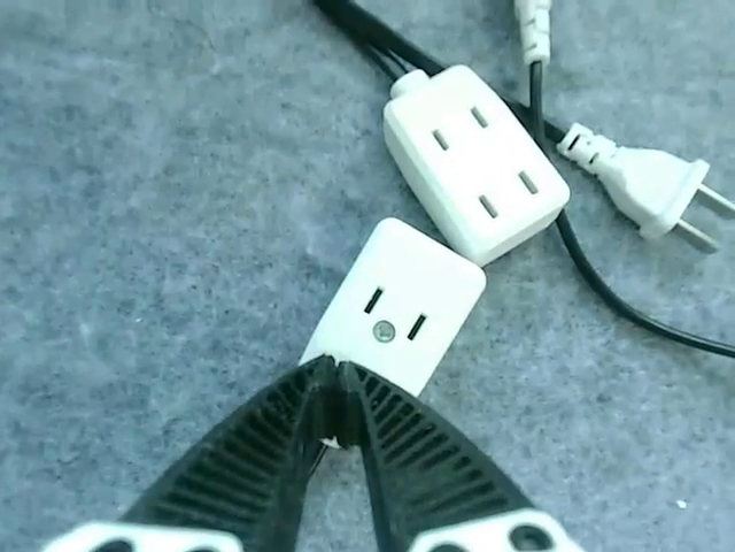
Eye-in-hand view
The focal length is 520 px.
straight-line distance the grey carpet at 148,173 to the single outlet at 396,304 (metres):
0.08
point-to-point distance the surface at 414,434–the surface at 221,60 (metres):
0.12
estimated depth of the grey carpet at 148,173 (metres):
0.14
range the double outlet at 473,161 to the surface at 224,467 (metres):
0.09
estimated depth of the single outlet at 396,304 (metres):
0.11
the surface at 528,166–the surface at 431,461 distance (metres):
0.07
